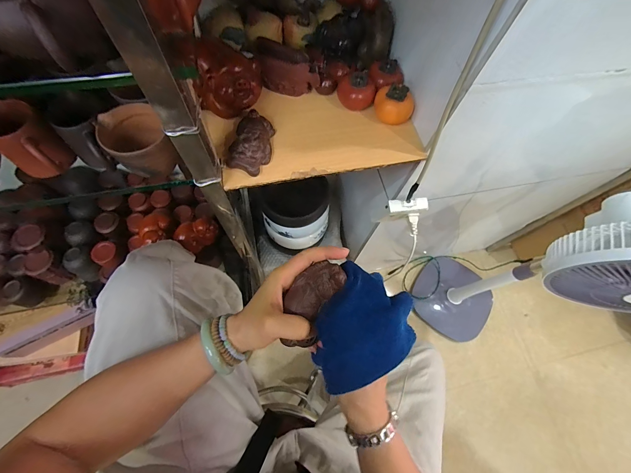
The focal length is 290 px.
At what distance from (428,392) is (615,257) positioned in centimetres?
36.2

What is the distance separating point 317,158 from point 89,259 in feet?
1.960

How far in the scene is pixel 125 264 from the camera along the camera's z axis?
36.7 cm

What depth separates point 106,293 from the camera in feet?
1.141

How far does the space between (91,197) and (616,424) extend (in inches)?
71.57

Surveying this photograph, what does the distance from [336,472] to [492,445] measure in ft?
2.955

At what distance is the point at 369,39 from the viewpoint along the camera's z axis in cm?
46.2

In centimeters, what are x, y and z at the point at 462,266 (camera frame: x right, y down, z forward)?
(60.4, 12.2, 117.5)

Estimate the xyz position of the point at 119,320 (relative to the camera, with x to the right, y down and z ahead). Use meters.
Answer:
(-0.230, 0.099, 0.336)

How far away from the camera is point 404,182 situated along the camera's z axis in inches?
20.94

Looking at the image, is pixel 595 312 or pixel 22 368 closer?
pixel 22 368

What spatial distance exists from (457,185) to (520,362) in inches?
27.94

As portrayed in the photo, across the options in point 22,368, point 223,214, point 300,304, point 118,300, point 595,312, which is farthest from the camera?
point 595,312

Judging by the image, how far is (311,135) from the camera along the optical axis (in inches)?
17.87

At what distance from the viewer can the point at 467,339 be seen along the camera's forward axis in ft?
3.519

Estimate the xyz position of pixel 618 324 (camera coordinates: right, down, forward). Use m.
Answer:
(1.217, 0.355, 1.146)

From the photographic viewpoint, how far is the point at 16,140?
0.345 m

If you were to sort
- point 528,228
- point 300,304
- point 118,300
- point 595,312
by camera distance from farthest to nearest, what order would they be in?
point 595,312
point 528,228
point 118,300
point 300,304

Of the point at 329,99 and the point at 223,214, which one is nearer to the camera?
the point at 329,99

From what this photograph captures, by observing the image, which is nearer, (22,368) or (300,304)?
(300,304)

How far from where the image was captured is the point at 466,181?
37.20 inches

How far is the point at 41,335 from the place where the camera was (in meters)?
0.690

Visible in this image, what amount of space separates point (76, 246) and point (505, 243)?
1.405m
